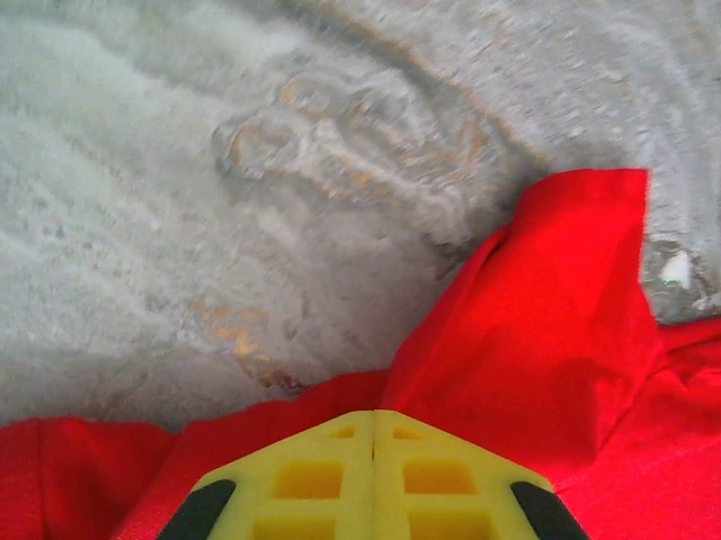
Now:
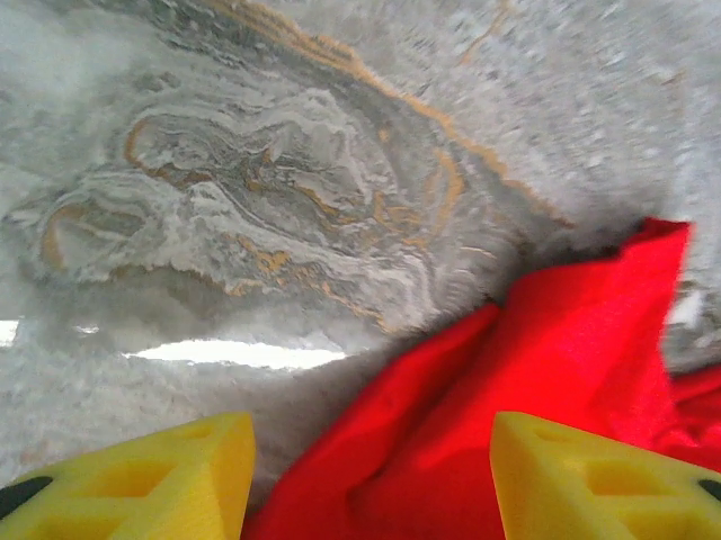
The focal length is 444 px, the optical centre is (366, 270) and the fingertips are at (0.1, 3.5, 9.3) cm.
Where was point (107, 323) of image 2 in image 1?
[257, 208]
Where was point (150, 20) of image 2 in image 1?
[307, 27]
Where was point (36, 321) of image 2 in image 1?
[217, 200]
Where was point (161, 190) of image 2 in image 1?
[300, 122]
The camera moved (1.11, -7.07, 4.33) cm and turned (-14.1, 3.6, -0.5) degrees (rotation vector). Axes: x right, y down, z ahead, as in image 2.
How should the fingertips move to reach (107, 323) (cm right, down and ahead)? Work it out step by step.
Same point in image 1: (257, 208)
Lens distortion: small
With the camera's turn undone = (257, 208) rotated by (14.1, -3.6, 0.5) degrees = (219, 87)
Shift in y = 87 - 323 = -236 px
Pixels from centre = 87 - 270 = -183 px
Depth = (focal length × move down - pixels from centre × move ahead) / shift = (444 × (-7.07) - (-183) × 4.33) / (-236) = (-3139.08 - (-792.39)) / (-236) = -2346.69 / (-236) = 9.9 cm
Right of the camera = (x - centre x) × depth / focal length = (107 - 366) × 9.9 / 444 = -5.8 cm
Down from the camera = (y - centre y) × depth / focal length = (323 - 270) × 9.9 / 444 = 1.2 cm
Offset = (right, down, depth) - fingertips = (-5.8, 1.2, 9.9) - (0.1, 3.5, 9.3) = (-5.9, -2.3, 0.6) cm
Is that point where the fingertips would close? no
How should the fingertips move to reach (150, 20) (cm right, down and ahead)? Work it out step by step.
Same point in image 1: (307, 27)
Lens distortion: small
With the camera's turn undone = (307, 27) rotated by (14.1, -3.6, 0.5) degrees = (267, -146)
Shift in y = -146 - 20 = -166 px
Pixels from centre = -146 - 270 = -416 px
Depth = (focal length × move down - pixels from centre × move ahead) / shift = (444 × (-7.07) - (-416) × 4.33) / (-166) = (-3139.08 - (-1801.28)) / (-166) = -1337.8 / (-166) = 8.1 cm
Right of the camera = (x - centre x) × depth / focal length = (150 - 366) × 8.1 / 444 = -3.9 cm
Down from the camera = (y - centre y) × depth / focal length = (20 - 270) × 8.1 / 444 = -4.6 cm
Offset = (right, down, depth) - fingertips = (-3.9, -4.6, 8.1) - (0.1, 3.5, 9.3) = (-4.0, -8.1, -1.2) cm
Is that point where the fingertips would close? no
